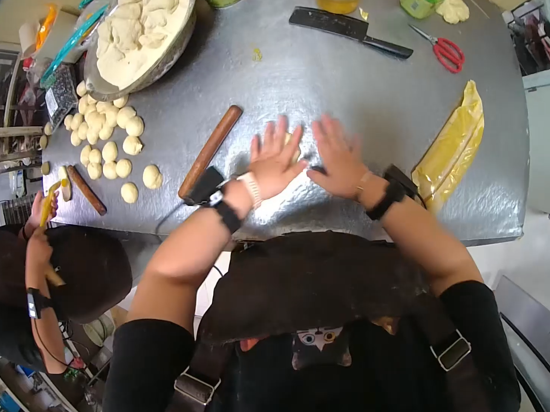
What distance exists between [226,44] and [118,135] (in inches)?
14.62

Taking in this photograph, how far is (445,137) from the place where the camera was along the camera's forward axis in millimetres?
378

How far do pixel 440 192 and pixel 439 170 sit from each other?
4.6 centimetres

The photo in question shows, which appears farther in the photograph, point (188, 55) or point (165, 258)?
point (188, 55)

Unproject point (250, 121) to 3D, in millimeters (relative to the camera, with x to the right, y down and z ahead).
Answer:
(-52, -174, 459)

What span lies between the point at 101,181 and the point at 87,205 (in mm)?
132

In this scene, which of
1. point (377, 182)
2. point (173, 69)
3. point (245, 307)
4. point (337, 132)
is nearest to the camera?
point (245, 307)

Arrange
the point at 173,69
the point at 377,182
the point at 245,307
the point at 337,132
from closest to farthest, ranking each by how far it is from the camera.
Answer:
the point at 245,307 < the point at 377,182 < the point at 337,132 < the point at 173,69

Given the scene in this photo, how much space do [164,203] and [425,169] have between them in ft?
1.963

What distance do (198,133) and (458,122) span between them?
580 millimetres

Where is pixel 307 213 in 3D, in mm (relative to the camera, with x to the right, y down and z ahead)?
(68, 16, 488)

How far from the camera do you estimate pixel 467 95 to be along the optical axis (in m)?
0.359

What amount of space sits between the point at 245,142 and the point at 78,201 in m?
0.660

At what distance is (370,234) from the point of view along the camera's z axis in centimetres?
47.7

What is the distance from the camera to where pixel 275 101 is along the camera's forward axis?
44.2 centimetres

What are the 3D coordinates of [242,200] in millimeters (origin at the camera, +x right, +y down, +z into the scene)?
(-50, -8, 362)

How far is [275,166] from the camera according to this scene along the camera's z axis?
15.28 inches

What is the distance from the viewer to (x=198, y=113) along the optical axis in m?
0.470

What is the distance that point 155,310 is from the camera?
0.818ft

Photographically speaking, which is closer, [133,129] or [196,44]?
[196,44]

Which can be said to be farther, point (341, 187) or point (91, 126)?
point (91, 126)

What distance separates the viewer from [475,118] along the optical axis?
1.139 feet

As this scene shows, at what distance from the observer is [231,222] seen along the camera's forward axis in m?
0.371
